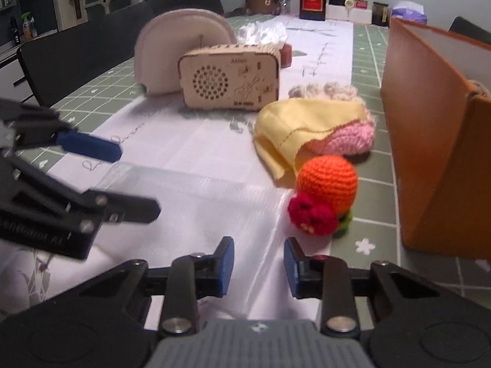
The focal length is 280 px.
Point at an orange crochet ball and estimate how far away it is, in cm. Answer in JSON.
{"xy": [330, 179], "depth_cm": 17.0}
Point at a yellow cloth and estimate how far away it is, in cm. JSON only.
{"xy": [286, 124], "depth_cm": 23.9}
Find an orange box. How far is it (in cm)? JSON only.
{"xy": [480, 165], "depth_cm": 11.7}
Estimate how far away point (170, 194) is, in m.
0.221
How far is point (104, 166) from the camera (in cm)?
25.6
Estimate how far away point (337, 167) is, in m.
0.175
